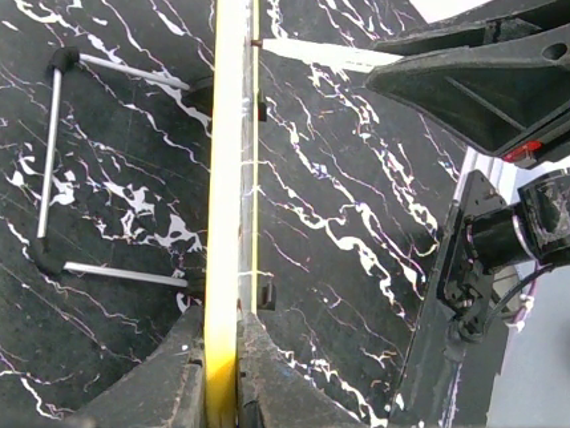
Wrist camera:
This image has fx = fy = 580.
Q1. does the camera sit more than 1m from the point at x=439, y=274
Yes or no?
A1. no

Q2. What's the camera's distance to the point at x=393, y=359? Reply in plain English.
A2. From the lens, the point at x=393, y=359 is about 0.507m away.

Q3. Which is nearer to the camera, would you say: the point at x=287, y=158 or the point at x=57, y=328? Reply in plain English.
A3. Out of the point at x=287, y=158 and the point at x=57, y=328, closest to the camera is the point at x=57, y=328.

